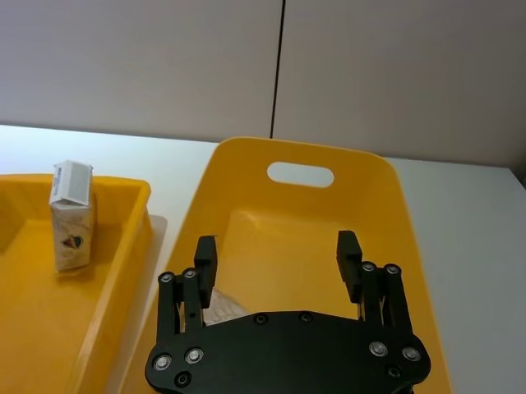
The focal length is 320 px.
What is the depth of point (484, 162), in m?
0.556
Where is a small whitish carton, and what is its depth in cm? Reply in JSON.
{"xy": [70, 199], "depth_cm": 30.0}
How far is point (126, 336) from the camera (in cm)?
31.8
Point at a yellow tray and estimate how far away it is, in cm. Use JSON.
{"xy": [61, 323], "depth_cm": 31.9}
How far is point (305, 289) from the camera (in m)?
0.375
